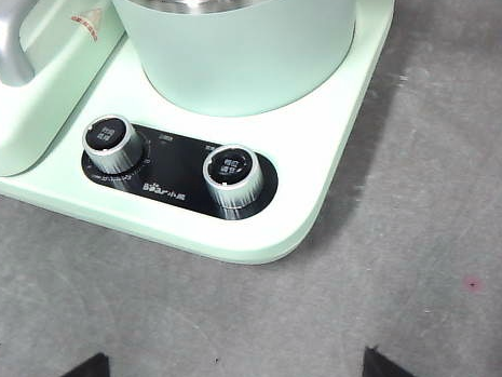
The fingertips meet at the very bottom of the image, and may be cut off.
| the side handle depth (from camera) (centimeters) | 29.5 |
| pre-approach fingertip alignment for the side handle (centimeters; positive means right and up) | (-14.0, 9.7) |
